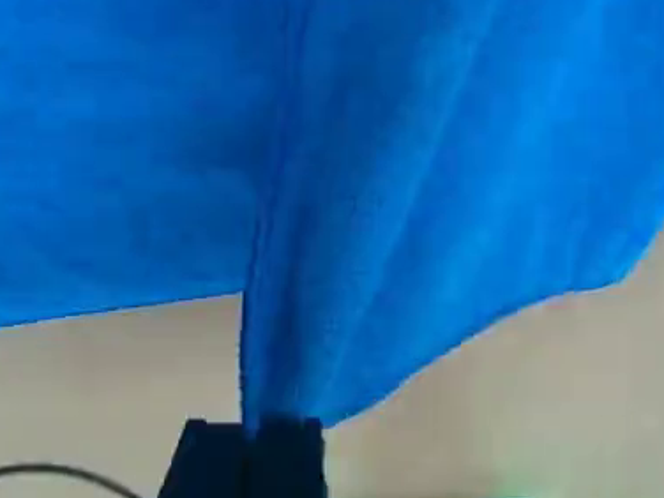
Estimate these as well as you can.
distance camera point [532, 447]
0.490 metres, roughly.
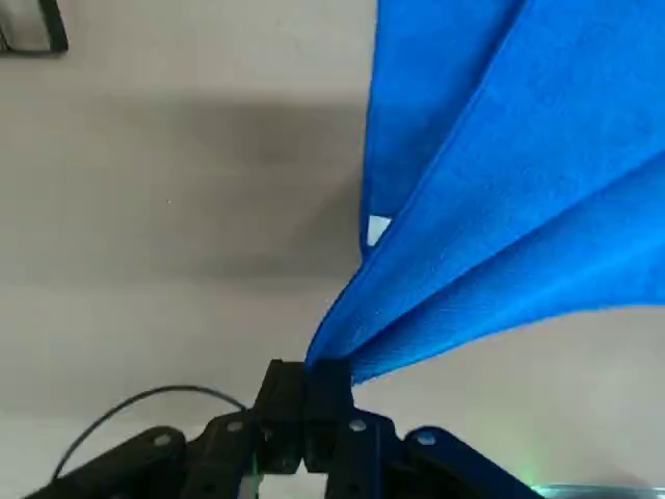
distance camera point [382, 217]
0.262 metres, roughly.
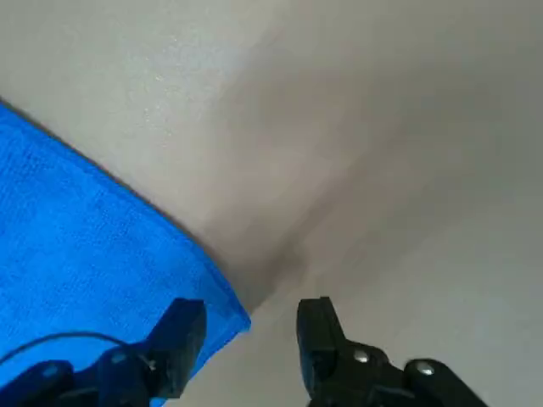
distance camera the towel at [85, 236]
0.164 metres, roughly.
